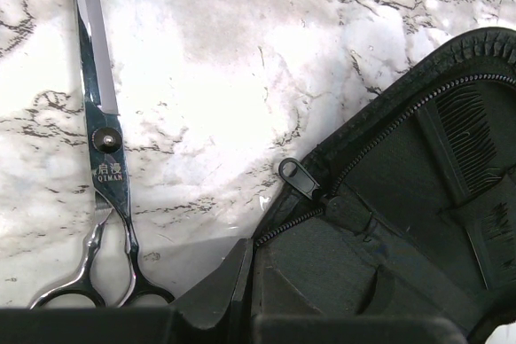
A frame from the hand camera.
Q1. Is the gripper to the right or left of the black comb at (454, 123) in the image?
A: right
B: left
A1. B

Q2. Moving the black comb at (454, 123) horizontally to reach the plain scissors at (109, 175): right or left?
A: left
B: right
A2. A

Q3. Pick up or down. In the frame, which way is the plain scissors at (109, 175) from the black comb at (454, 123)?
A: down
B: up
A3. A

